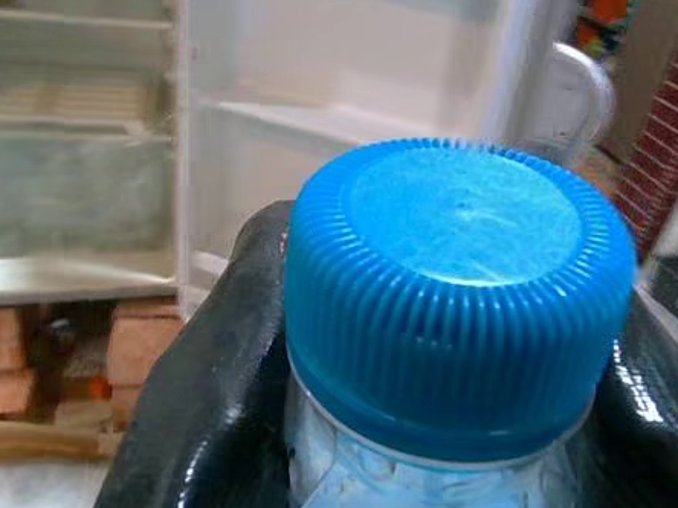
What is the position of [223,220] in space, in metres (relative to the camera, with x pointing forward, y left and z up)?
(0.834, 0.154, 0.046)

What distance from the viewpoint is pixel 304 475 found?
6.6cm

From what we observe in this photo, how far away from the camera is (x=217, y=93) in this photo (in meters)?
0.724

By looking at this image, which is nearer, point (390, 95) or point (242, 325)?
point (242, 325)

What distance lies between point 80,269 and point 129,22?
1.309 feet

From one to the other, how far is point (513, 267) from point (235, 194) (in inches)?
30.58

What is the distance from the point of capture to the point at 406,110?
0.705m

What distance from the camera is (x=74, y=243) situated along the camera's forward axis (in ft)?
3.379

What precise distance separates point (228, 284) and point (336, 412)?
0.85 inches

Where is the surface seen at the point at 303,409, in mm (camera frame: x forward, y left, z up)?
(64, 4, -16)

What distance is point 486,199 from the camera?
64 millimetres

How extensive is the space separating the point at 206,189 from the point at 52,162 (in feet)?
0.996

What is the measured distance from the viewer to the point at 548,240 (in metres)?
0.061

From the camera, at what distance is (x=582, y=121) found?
0.808 metres

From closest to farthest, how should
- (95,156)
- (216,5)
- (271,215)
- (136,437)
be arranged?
(136,437), (271,215), (216,5), (95,156)

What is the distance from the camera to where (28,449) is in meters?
0.993

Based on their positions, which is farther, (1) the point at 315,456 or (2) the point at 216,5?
(2) the point at 216,5
